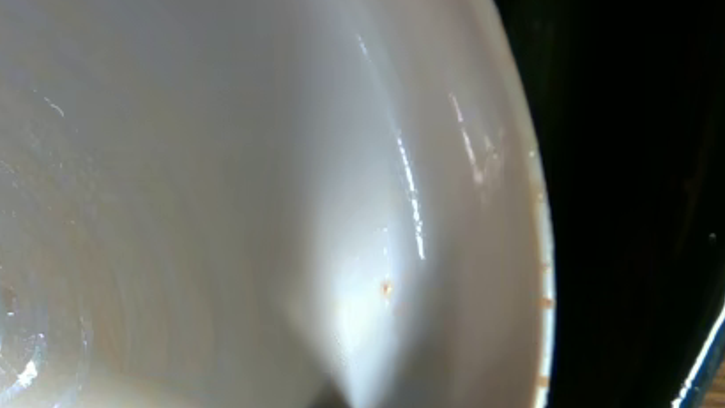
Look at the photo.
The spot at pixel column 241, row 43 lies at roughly 7.5 cm from the camera.
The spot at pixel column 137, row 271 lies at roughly 8.8 cm from the camera.
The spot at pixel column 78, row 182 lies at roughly 8.4 cm from the camera.
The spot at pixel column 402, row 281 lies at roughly 8.6 cm from the camera.
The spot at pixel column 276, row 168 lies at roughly 8.1 cm from the camera.
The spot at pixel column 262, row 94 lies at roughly 7.8 cm from the camera.
